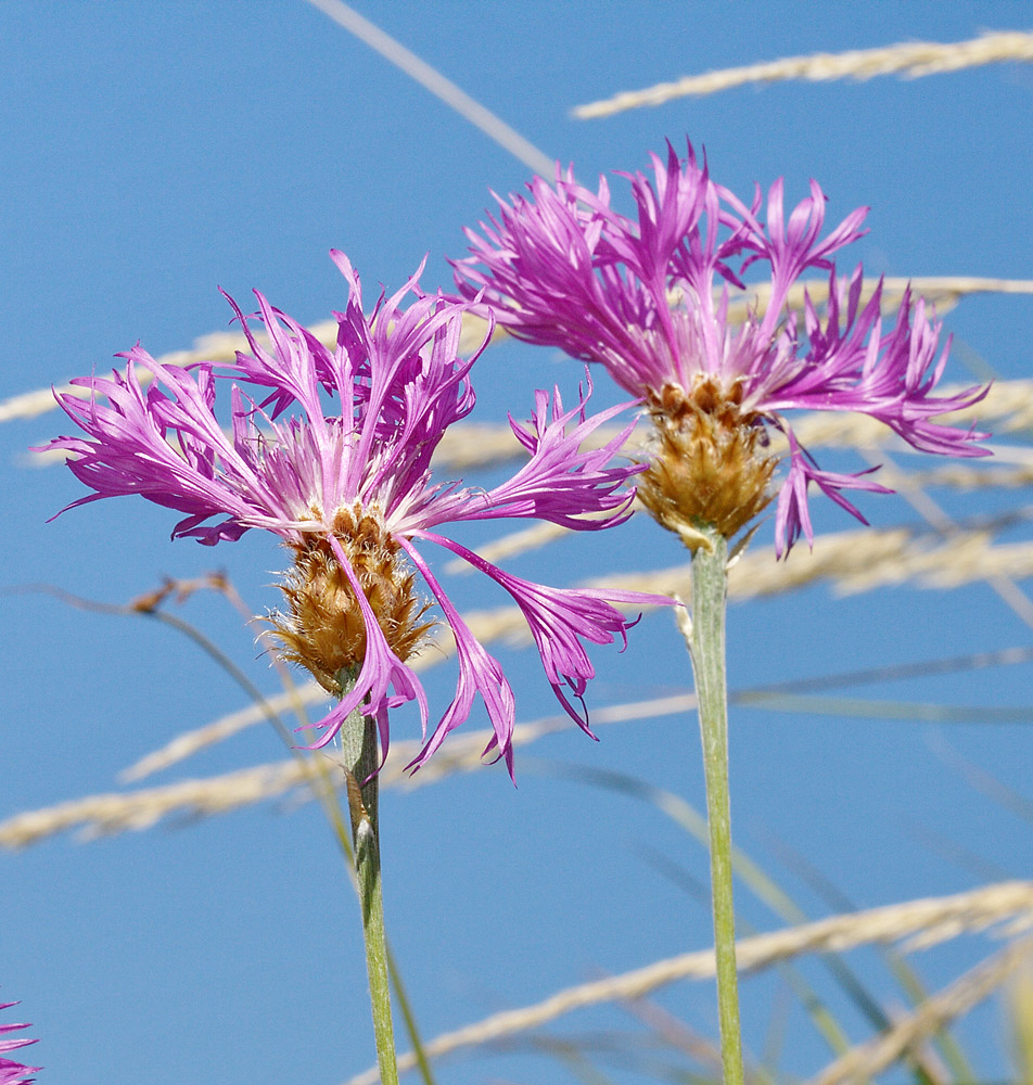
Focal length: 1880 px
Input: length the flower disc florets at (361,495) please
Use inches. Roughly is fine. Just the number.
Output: 2
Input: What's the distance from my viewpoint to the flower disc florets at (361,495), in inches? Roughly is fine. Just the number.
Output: 6
